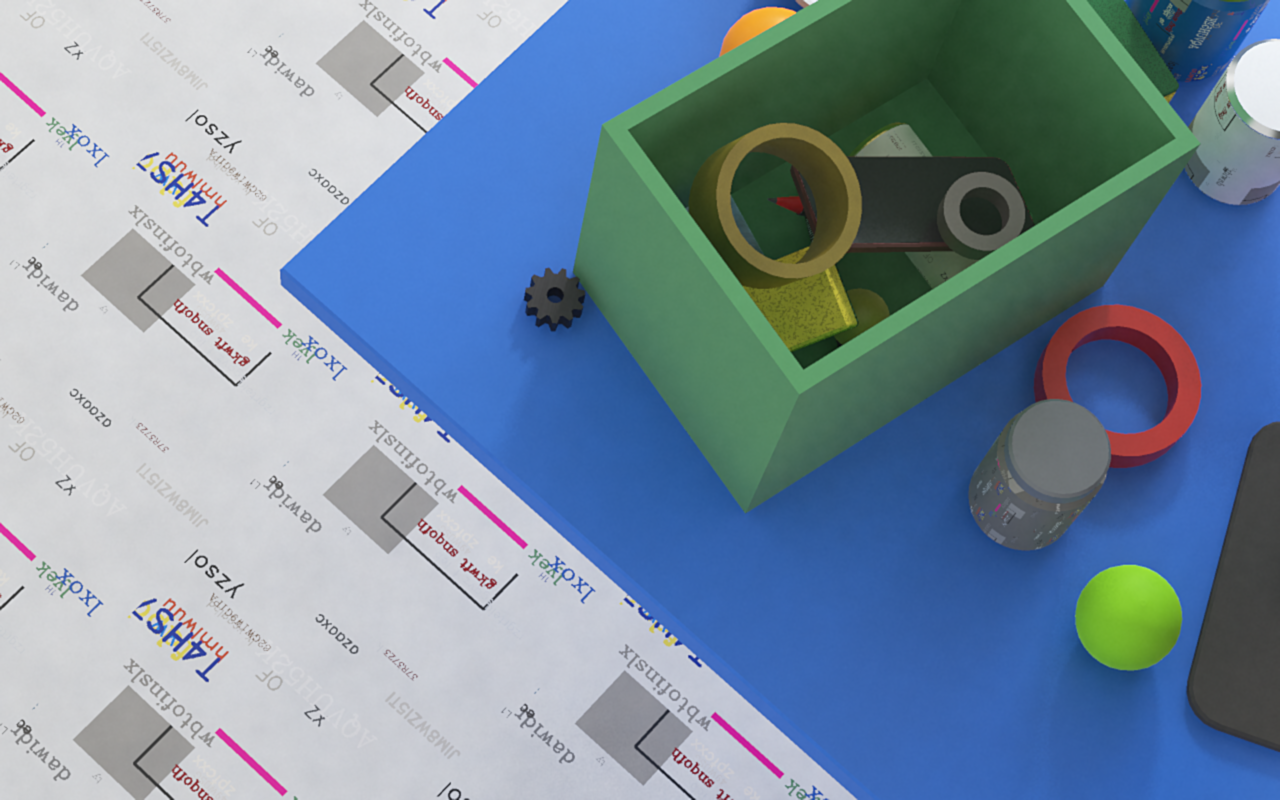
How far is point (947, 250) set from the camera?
5.441ft

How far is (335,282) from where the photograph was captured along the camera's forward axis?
173.4 cm

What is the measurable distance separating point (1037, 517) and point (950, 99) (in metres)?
0.327

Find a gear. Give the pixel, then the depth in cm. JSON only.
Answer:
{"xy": [558, 289], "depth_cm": 173.5}

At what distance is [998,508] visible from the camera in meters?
1.670

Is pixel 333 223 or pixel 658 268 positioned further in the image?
pixel 333 223

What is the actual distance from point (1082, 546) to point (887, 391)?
0.183 meters

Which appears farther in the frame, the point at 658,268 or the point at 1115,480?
the point at 1115,480

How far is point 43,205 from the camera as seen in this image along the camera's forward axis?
2.412 meters

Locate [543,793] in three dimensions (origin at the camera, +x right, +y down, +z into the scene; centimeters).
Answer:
(-8.3, 33.8, 227.0)

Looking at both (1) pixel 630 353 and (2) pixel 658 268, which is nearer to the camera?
(2) pixel 658 268

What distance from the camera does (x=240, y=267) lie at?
241.1cm

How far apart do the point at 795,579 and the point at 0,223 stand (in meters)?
1.020

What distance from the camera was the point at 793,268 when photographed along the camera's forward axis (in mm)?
1564

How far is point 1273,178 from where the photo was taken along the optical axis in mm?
1782

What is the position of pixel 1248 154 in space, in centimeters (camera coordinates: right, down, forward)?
(40.3, -16.3, 175.0)

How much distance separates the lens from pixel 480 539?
7.691ft

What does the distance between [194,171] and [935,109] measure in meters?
0.872
